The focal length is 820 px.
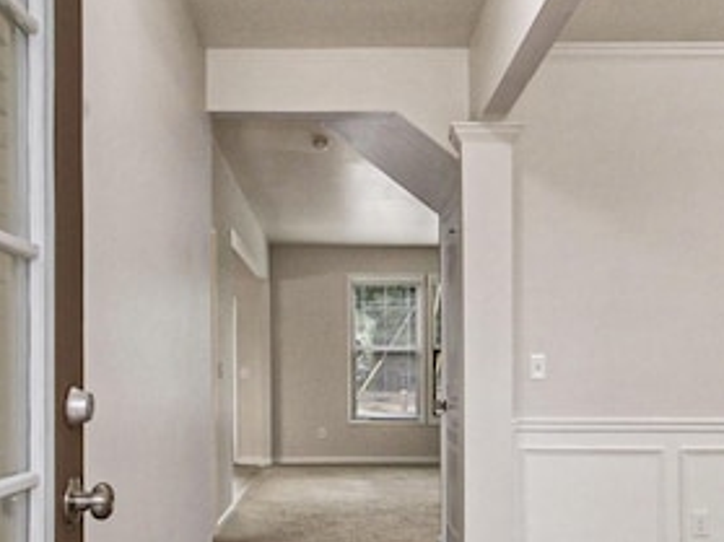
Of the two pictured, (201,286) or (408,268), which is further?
(408,268)

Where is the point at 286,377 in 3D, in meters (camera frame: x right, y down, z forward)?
(-0.90, 1.27, 9.57)

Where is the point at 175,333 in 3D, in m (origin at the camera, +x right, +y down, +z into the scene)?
(-0.69, 0.23, 2.98)

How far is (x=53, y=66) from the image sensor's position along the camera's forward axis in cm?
107

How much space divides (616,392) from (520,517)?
2.32 ft

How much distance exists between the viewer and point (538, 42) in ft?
9.08

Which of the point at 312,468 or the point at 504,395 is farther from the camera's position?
the point at 312,468

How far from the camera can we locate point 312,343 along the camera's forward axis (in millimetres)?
9651

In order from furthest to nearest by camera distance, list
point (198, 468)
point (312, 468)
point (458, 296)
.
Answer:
point (312, 468), point (458, 296), point (198, 468)

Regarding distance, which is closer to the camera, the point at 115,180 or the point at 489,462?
the point at 115,180

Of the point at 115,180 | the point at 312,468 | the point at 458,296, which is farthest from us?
the point at 312,468

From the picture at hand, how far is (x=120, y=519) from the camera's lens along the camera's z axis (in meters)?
2.14

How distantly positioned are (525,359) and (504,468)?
53cm

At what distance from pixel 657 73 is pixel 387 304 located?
612 cm

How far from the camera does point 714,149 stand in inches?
155

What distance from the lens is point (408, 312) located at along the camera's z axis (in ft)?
32.3

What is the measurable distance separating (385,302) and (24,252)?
8892 millimetres

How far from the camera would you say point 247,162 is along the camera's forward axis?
6017 millimetres

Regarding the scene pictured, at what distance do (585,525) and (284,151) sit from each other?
3210 mm

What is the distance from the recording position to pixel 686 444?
3.75 meters

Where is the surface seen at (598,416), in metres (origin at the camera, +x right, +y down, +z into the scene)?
(1.06, 0.67, 3.75)

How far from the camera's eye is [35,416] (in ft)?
3.23

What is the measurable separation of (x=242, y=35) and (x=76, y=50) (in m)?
2.60
